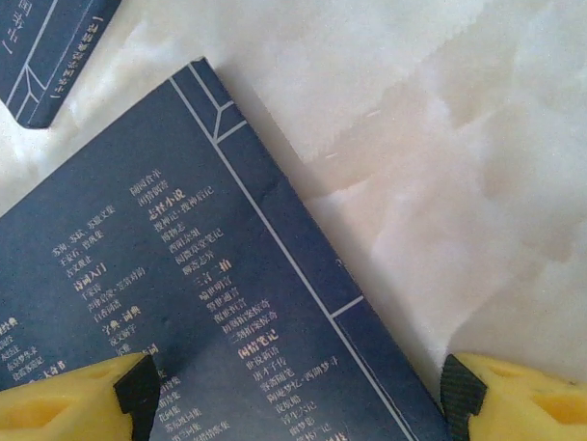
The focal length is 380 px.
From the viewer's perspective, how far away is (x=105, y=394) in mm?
71

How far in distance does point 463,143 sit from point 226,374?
0.08 m

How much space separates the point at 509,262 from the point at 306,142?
53 millimetres

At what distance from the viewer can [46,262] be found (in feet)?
0.38

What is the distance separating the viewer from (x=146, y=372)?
8.8cm

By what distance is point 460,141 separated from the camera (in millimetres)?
78

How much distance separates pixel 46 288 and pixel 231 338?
0.06 metres

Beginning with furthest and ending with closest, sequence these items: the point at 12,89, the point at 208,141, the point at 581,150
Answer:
the point at 12,89 > the point at 208,141 > the point at 581,150

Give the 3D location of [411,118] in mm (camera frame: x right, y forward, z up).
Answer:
(25, 81, 22)

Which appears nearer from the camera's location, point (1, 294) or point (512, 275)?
point (512, 275)

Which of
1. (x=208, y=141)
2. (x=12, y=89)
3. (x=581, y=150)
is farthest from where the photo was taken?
(x=12, y=89)

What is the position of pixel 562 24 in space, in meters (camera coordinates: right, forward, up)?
(0.048, 0.067, 0.035)

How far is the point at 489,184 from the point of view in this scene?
78 millimetres

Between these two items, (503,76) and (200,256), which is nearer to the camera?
(503,76)

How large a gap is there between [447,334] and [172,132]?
0.273 feet

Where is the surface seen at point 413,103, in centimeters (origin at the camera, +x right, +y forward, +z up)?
(2.5, 8.0, 2.5)

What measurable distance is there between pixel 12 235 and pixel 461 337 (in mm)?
132

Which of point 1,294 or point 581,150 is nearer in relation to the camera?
point 581,150

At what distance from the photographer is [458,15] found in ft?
0.24

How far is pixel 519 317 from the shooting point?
81 mm

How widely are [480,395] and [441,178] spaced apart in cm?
4.5

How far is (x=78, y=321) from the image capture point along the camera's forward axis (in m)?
0.11

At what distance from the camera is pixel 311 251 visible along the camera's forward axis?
9.0 centimetres
